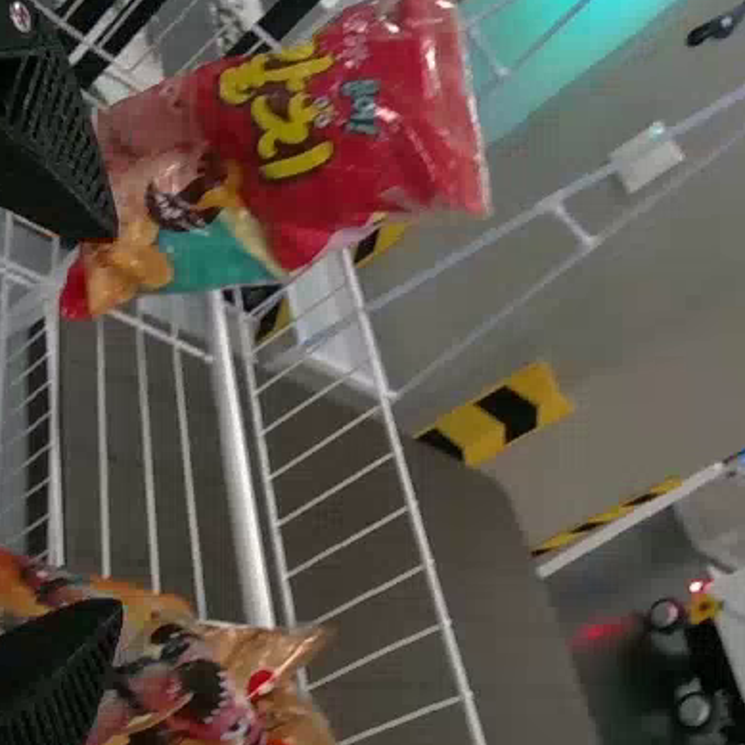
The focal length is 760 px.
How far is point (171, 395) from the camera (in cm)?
66.8
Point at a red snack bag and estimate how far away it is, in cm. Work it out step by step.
Pixel: (347, 129)
Edge pixels: (228, 158), (469, 87)
Apparent size = √((469 - 228)² + (158 - 87)²) = 251 px
Real size ≈ 11.6 cm
Distance = focal length · real size / apparent size = 760 · 11.6 / 251 = 35.1 cm
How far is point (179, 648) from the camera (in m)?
0.238
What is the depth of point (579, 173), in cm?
162.5
